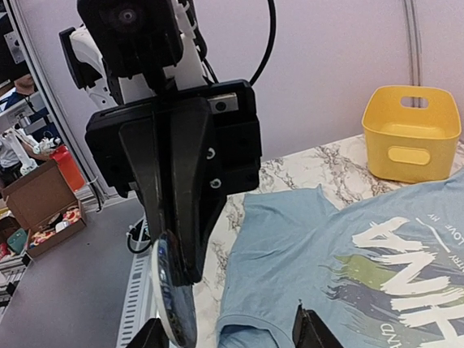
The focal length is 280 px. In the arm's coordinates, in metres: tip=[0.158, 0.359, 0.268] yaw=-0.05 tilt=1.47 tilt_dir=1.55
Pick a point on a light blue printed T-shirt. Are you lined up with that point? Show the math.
Light blue printed T-shirt: pixel (392, 270)
Where the gripper would land if it went straight down: below the image
Error right in the image ≈ 0.188 m
Error up in the image ≈ 0.179 m
Image right, in the arm's axes = (cos(yaw), sin(yaw)) = (cos(-0.05), sin(-0.05)) = (0.999, -0.050)
Image up, in the arm's axes = (-sin(yaw), cos(yaw)) = (0.050, 0.999)
Move = error right * image right + error up * image up = 0.188 * (0.999, -0.050) + 0.179 * (0.050, 0.999) = (0.197, 0.169) m
Target = tip + move = (0.158, 0.359) + (0.197, 0.169) = (0.355, 0.528) m
Length of the move = sqrt(0.197^2 + 0.169^2) = 0.260 m
Lined up (within 0.02 m)? 0.260 >= 0.02, so no
